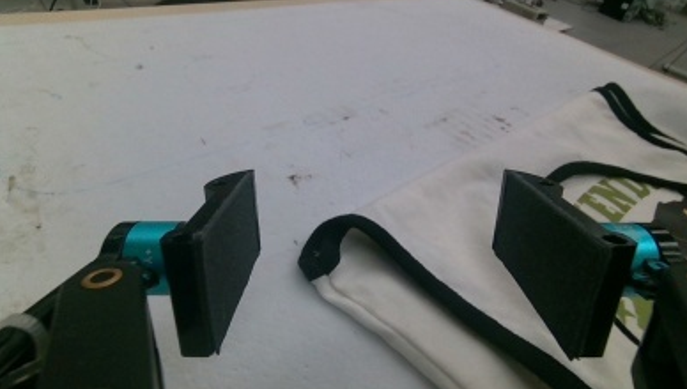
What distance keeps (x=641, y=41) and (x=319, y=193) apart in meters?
3.761

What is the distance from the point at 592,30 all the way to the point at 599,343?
11.954 feet

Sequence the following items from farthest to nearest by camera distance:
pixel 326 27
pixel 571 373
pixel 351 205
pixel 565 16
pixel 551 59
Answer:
1. pixel 565 16
2. pixel 551 59
3. pixel 326 27
4. pixel 351 205
5. pixel 571 373

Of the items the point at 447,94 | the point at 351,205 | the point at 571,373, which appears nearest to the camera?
the point at 571,373

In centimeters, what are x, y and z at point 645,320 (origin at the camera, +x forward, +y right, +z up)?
(17.2, 13.6, -5.7)

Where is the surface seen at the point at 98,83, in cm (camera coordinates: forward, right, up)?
(24.5, -15.8, 7.1)

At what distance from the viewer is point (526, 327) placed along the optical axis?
16.1 centimetres

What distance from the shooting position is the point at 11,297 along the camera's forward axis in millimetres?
135

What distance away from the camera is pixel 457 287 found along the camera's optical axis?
171 mm

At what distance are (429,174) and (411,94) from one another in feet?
0.341

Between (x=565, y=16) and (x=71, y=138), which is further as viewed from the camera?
(x=565, y=16)

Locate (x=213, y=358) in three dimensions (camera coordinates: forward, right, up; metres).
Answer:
(0.131, -0.045, -0.056)

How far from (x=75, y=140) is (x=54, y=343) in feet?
0.618

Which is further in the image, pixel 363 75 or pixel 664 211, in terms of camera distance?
pixel 363 75

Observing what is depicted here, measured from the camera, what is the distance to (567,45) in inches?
19.80

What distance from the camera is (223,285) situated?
0.266ft

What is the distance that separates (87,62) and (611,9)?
4.262 meters

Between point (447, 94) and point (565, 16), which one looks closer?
point (447, 94)

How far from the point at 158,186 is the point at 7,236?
59mm

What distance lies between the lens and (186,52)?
30.0 cm

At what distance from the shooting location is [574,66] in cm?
43.9

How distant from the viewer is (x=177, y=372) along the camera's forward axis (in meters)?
0.126

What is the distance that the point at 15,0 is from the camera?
150.2 centimetres
